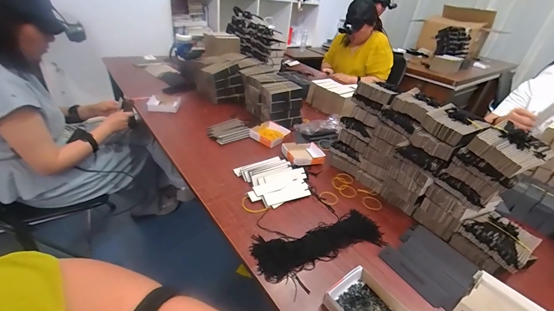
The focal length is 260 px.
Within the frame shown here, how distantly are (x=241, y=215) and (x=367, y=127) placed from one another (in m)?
0.427

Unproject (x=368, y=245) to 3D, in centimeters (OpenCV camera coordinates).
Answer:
(20.0, 19.8, 57.9)

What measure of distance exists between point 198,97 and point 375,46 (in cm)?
124.4

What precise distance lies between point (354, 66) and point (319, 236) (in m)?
1.540

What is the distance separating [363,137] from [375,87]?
5.63 inches

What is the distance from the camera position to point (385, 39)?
5.559 feet

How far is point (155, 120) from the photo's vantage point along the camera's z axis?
935 mm

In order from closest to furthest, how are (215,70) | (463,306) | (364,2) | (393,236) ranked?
(463,306) < (393,236) < (215,70) < (364,2)

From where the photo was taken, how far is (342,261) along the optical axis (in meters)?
0.539

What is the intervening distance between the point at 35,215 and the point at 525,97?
1903mm

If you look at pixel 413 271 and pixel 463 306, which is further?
pixel 413 271

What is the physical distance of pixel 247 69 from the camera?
115.0cm

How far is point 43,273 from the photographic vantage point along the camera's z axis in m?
0.263

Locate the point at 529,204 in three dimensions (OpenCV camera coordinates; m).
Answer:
(0.667, 0.130, 0.697)

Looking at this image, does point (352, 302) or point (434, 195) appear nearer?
point (352, 302)

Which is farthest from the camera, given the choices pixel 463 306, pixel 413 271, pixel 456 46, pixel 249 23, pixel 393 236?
pixel 456 46

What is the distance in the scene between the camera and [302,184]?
0.709m

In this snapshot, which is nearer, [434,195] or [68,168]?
[434,195]

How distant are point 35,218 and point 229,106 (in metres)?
0.750

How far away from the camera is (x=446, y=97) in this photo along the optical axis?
6.619 ft

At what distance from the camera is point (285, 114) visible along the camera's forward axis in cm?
99.0

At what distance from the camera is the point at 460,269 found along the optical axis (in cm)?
53.1

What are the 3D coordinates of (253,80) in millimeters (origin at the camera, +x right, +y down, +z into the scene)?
(-91, -298, 1037)
